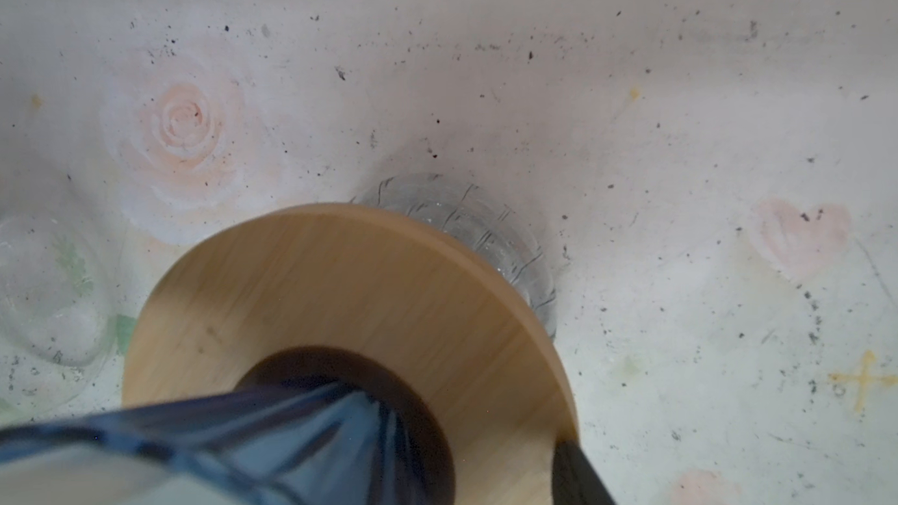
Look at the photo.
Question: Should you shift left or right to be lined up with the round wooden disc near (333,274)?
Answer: left

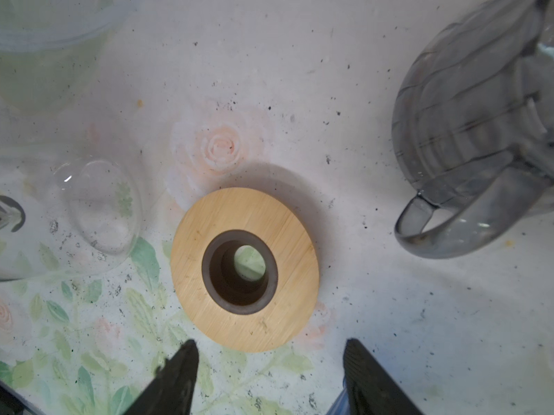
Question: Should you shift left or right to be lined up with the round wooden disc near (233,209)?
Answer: left

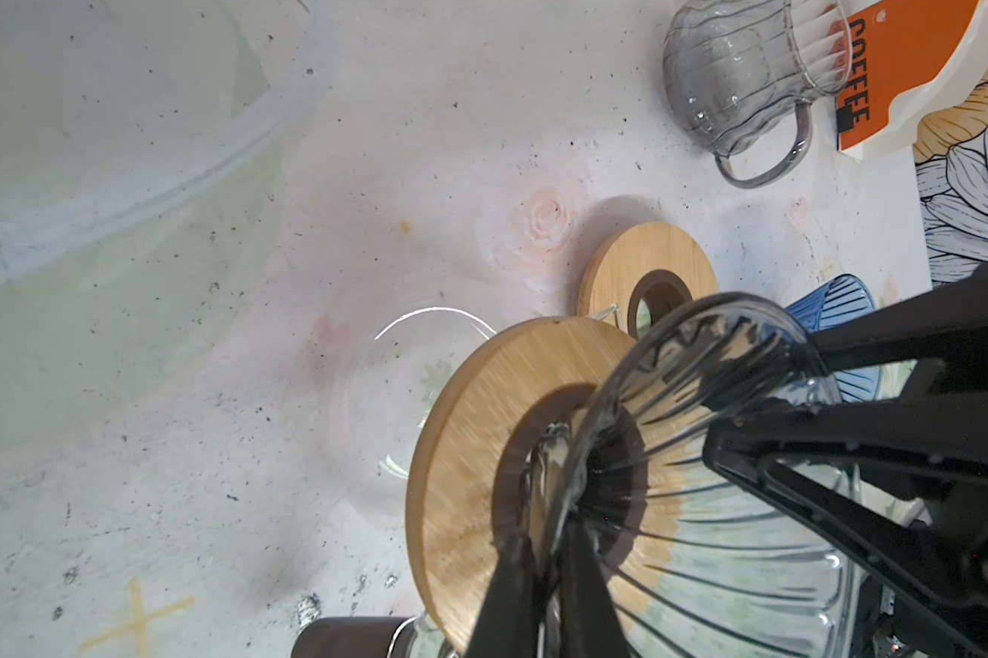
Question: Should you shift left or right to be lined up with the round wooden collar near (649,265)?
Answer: right

